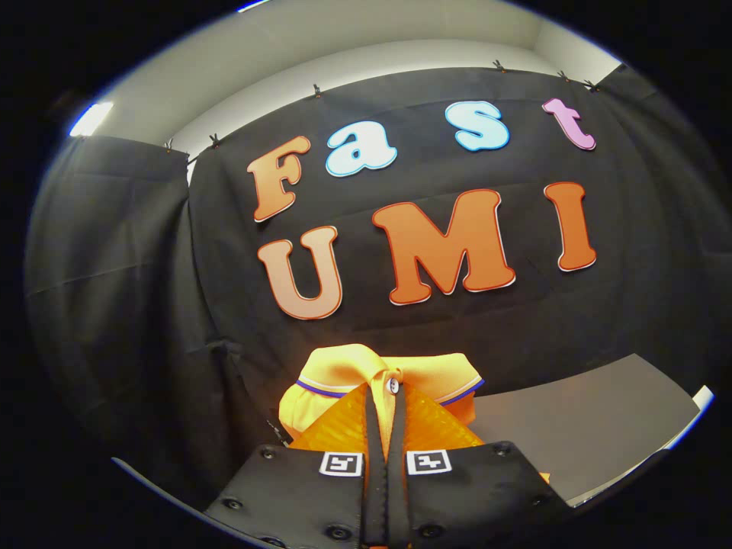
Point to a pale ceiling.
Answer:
(364, 20)

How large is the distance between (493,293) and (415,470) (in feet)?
2.309

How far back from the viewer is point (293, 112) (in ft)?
2.816

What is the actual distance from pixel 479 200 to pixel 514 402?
1.990 feet

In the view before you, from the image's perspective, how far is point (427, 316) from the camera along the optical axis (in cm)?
72.5

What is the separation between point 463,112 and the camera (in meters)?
0.652

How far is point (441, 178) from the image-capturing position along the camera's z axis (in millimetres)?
679

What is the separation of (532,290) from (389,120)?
2.684ft

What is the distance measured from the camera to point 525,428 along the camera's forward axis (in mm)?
254

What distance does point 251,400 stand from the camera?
0.856 meters

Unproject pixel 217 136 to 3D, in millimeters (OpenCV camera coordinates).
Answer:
(-893, -938, 1051)

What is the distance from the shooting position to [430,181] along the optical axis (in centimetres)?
68.9

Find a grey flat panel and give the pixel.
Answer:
[577, 427]

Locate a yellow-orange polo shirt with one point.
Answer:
(348,374)

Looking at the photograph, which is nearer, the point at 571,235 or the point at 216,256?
the point at 571,235

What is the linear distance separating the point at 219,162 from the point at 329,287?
941mm

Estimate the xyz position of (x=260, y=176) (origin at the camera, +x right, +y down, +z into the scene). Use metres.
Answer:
(-0.435, -0.457, 0.883)

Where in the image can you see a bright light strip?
(91,119)

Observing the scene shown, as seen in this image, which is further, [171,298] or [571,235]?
[171,298]

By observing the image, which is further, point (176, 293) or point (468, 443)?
point (176, 293)

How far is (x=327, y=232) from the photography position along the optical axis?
782 millimetres
